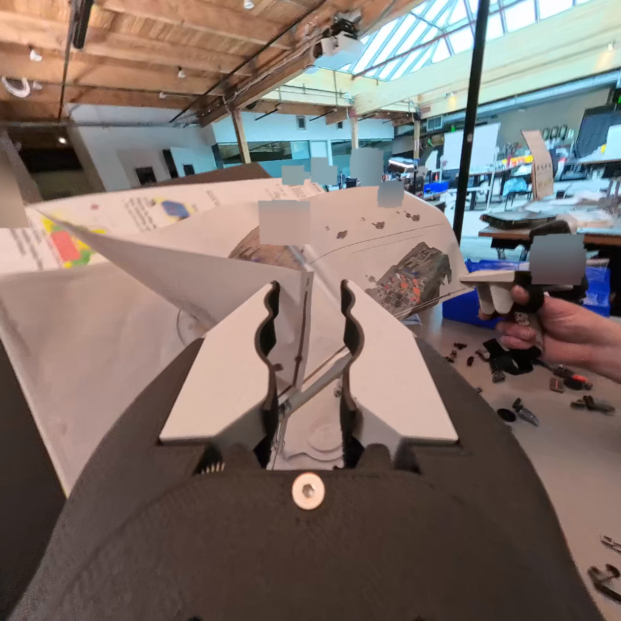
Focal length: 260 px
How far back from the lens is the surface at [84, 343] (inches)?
About 8.1 in.
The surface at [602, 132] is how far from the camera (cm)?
About 435.9 cm from the camera.
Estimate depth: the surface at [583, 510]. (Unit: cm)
The camera is 28.6 cm from the surface at [583, 510].
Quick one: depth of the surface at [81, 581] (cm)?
About 3.9 cm from the camera.
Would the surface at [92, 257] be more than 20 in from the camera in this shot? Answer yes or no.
No.
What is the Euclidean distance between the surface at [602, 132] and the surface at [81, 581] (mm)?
That's roughly 7212 mm.
